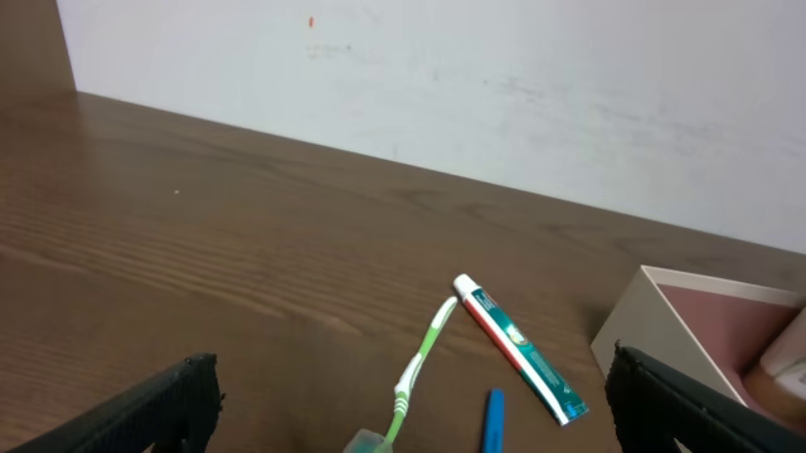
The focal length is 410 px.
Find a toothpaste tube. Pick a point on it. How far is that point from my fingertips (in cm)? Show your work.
Where the fingertips would meet: at (402, 372), depth: about 9.5 cm
Toothpaste tube: at (563, 403), depth: about 29.0 cm
Ahead = object depth - fingertip depth = 29.0 - 9.5 = 19.5 cm
Right of the fingertips: about 11.3 cm
Down from the fingertips: about 9.2 cm
Distance = sqrt(ahead^2 + right^2 + down^2) = sqrt(19.5^2 + 11.3^2 + 9.2^2) = 24.3 cm
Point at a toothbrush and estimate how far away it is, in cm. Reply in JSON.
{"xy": [404, 388], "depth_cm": 27.8}
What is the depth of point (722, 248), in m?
0.58
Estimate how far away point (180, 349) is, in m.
0.28
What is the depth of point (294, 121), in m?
0.61
